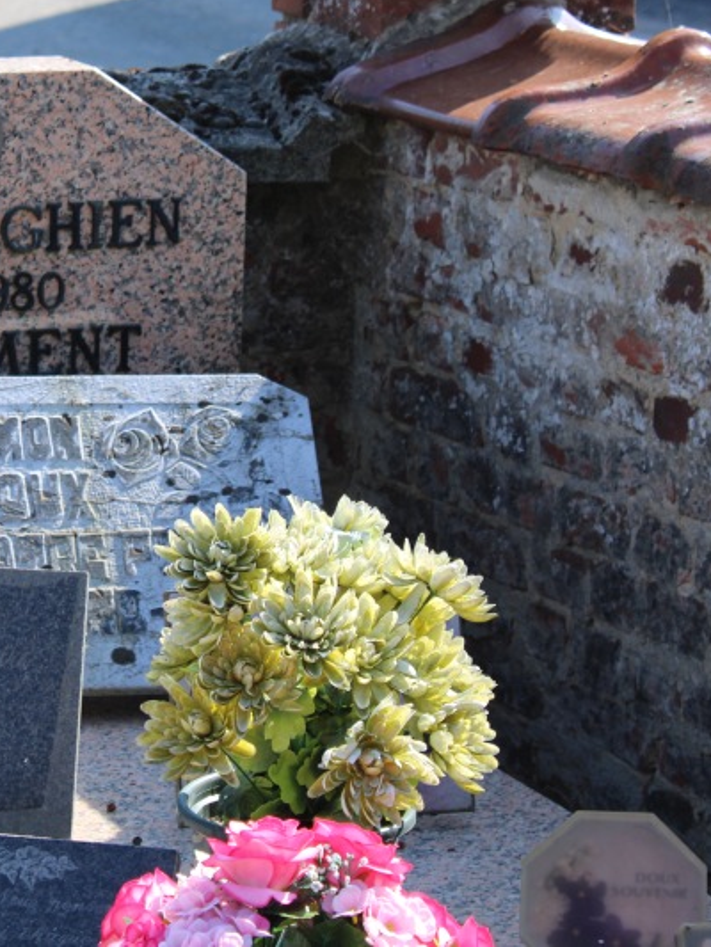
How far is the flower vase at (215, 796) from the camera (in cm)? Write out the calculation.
Edges: (176, 802), (417, 821)
Real size ~ 35.3 cm
Apparent size = sqrt((417 - 176)**2 + (821 - 802)**2) = 242 px
Focal length ~ 2410 px
Depth = focal length * real size / apparent size = 2410 * 35.3 / 242 = 351.5 cm
